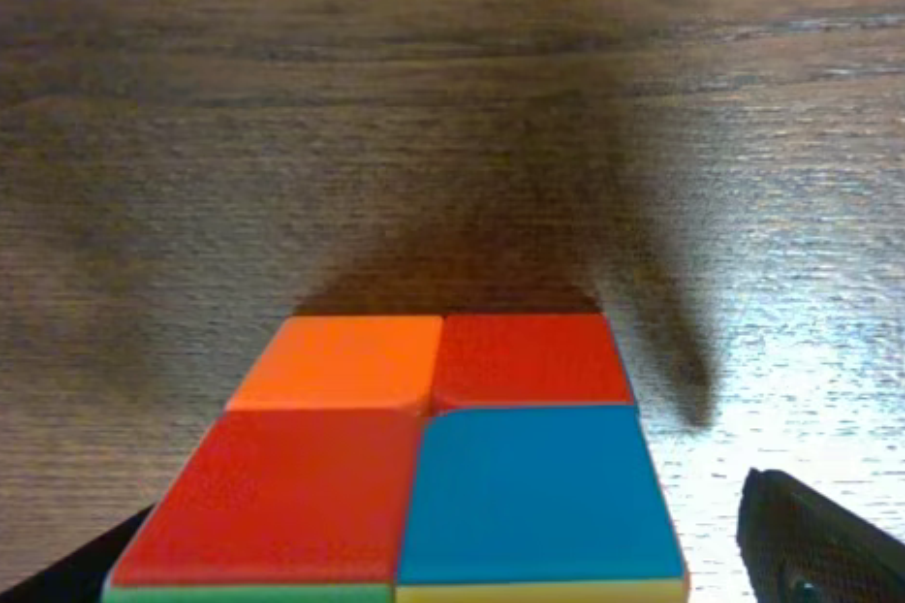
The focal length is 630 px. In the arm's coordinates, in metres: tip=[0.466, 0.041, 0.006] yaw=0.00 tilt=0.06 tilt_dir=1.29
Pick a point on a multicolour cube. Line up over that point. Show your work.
Multicolour cube: pixel (417, 481)
Spot straight below the gripper: (502, 443)
Error right in the picture ≈ -0.009 m
Error up in the picture ≈ 0.023 m, after correcting for the viewing angle (in raw pixels, the point is below the landing spot)
Picture right, in the arm's axes = (cos(yaw), sin(yaw)) = (cos(0.00), sin(0.00)) = (1.000, 0.000)
Picture up, in the arm's axes = (-sin(yaw), cos(yaw)) = (0.000, 1.000)
Move = error right * picture right + error up * picture up = -0.009 * (1.000, 0.000) + 0.023 * (0.000, 1.000) = (-0.009, 0.023) m
Goal = tip + move = (0.466, 0.041) + (-0.009, 0.023) = (0.457, 0.064) m
Distance to move = sqrt((-0.009)^2 + 0.023^2) = 0.025 m
Lined up already (within 0.02 m)? 0.025 >= 0.02, so no
